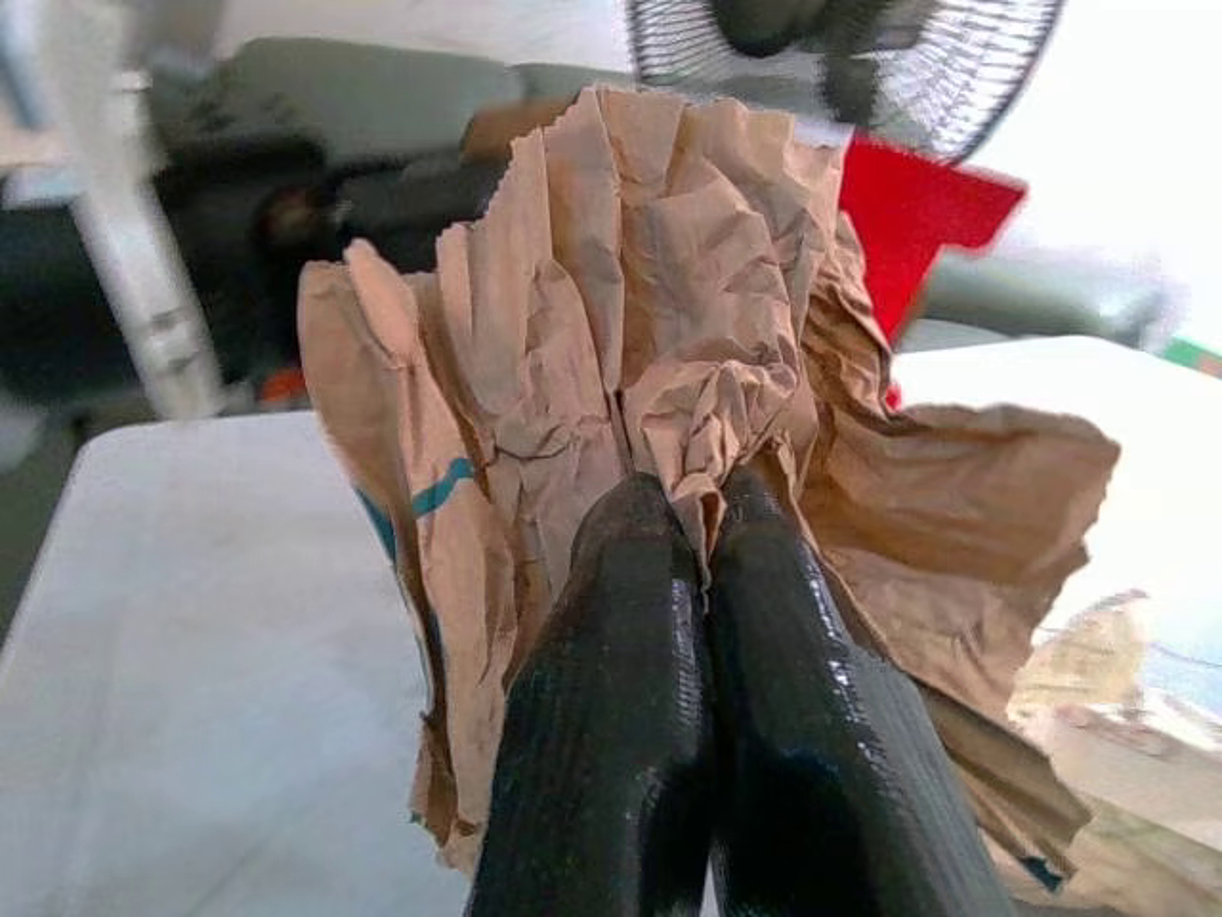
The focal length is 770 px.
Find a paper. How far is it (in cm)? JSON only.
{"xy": [652, 306], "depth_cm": 11.5}
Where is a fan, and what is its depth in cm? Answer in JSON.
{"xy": [923, 75], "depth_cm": 63.8}
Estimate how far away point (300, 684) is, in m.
0.246
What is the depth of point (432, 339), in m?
0.119
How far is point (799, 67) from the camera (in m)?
0.693
